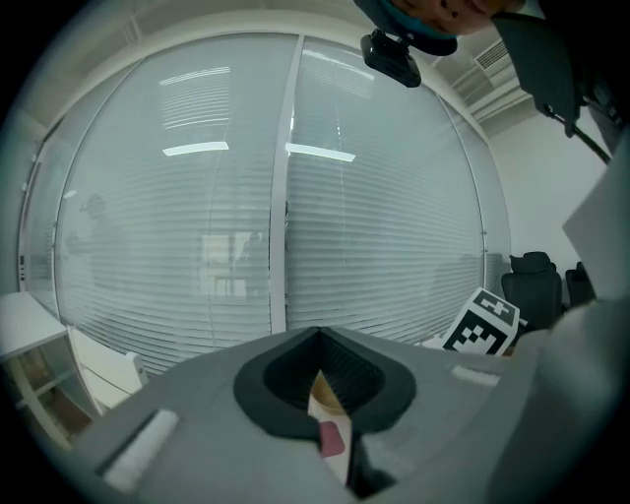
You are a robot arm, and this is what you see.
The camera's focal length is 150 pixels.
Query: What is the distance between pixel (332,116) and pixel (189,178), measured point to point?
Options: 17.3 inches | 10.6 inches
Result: 17.3 inches
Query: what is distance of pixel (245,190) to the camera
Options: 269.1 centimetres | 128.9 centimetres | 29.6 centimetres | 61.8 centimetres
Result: 29.6 centimetres
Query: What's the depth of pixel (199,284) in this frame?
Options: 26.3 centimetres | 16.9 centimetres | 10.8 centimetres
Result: 26.3 centimetres
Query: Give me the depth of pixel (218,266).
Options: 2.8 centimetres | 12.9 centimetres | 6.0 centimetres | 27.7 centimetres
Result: 27.7 centimetres
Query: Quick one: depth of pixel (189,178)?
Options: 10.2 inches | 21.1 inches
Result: 10.2 inches
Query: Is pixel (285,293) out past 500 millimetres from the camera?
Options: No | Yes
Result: No
